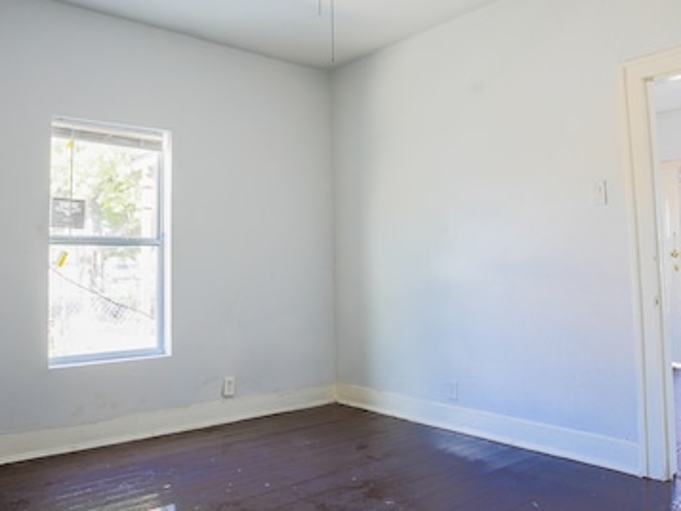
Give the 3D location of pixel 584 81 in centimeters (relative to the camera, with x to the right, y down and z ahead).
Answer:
(135, -97, 322)

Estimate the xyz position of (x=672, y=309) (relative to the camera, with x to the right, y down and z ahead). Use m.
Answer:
(3.40, 0.55, 6.11)

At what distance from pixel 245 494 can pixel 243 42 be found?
305 centimetres

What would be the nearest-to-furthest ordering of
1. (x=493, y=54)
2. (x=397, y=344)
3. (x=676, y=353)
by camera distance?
(x=493, y=54), (x=397, y=344), (x=676, y=353)

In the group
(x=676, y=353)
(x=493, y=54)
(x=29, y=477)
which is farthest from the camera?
(x=676, y=353)

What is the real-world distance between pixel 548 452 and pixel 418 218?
5.57ft

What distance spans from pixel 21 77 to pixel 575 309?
3.46 meters

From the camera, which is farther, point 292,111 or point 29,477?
point 292,111

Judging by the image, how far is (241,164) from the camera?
4285 millimetres

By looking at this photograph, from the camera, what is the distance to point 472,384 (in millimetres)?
3804

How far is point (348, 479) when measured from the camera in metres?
2.99

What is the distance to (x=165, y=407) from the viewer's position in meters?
3.84

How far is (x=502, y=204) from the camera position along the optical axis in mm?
3620

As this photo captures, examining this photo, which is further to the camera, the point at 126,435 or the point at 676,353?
the point at 676,353

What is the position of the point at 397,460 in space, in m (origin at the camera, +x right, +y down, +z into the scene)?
(0.31, 1.13, 3.27)

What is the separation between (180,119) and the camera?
13.0 feet

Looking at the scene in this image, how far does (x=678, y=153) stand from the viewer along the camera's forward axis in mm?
6409

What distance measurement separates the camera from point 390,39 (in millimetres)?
4206

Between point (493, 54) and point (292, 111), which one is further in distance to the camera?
point (292, 111)

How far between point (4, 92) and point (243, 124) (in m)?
1.60

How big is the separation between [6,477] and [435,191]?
120 inches

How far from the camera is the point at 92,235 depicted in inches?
144

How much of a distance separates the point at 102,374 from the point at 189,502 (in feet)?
4.14
